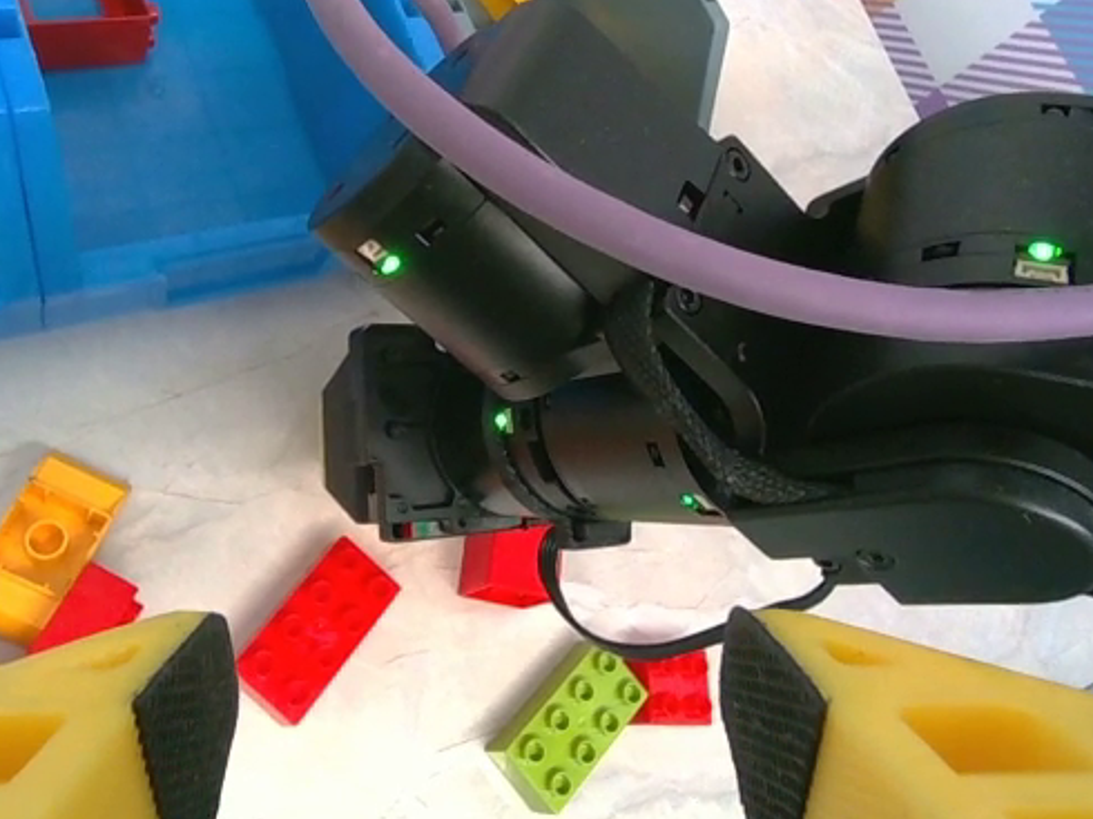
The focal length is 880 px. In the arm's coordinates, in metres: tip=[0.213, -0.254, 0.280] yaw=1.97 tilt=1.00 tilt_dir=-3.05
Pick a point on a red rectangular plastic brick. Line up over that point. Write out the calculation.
Red rectangular plastic brick: pixel (317, 628)
Spot straight below the gripper: (151, 743)
Error right in the picture ≈ 0.050 m
Error up in the picture ≈ 0.039 m
Picture right, in the arm's axes = (cos(yaw), sin(yaw)) = (cos(1.97), sin(1.97)) = (-0.389, 0.921)
Picture up, in the arm's axes = (-sin(yaw), cos(yaw)) = (-0.921, -0.389)
Move = error right × picture right + error up × picture up = 0.050 × (-0.389, 0.921) + 0.039 × (-0.921, -0.389) = (-0.055, 0.031) m
New position = tip + move = (0.213, -0.254) + (-0.055, 0.031) = (0.158, -0.223) m
Length of the move = √((-0.055)² + 0.031²) = 0.063 m
Lined up before moving (within 0.02 m)? 0.063 ≥ 0.02, so no
